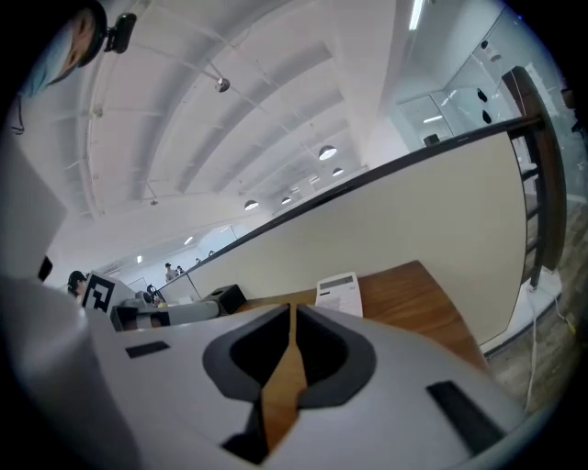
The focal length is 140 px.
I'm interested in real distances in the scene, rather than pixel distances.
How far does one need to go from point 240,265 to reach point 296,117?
3.808m

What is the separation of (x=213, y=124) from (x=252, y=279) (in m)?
3.438

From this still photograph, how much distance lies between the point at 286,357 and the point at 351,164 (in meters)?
7.179

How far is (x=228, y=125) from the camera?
2445 mm

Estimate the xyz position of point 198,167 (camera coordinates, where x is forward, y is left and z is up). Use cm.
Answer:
(305.2, 256.5, 178.4)

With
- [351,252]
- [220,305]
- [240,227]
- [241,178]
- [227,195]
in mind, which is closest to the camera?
[351,252]

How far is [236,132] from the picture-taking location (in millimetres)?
2666

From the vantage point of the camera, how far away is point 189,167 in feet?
9.781

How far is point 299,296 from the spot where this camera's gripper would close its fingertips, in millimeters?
393

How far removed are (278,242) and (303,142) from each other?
174.89 inches

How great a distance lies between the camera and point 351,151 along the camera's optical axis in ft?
16.713

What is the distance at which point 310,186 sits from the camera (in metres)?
6.055

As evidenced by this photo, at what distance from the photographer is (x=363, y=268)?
38.1cm

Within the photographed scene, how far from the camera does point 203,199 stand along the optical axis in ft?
14.181

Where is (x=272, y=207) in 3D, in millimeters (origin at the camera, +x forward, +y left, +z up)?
(6943, 1162, 1350)

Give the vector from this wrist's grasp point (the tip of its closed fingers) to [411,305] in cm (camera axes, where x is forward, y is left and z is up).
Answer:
(10.0, -23.3, -8.6)

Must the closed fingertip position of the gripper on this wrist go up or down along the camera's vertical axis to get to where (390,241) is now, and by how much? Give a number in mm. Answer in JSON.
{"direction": "up", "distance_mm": 32}

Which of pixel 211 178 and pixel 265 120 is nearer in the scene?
pixel 265 120

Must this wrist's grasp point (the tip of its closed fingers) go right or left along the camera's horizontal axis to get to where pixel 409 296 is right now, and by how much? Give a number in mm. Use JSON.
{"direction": "right", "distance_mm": 247}

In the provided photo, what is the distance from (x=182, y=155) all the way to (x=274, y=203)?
467.9 centimetres

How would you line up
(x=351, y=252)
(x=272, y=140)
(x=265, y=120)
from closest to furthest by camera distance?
1. (x=351, y=252)
2. (x=265, y=120)
3. (x=272, y=140)

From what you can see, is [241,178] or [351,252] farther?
[241,178]

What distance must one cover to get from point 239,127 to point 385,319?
12.412 feet

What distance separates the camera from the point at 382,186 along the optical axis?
0.305 metres

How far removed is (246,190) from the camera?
206.19 inches

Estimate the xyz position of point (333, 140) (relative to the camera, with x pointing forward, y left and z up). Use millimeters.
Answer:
(4124, -1323, 3197)

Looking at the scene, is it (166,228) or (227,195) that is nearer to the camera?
(166,228)
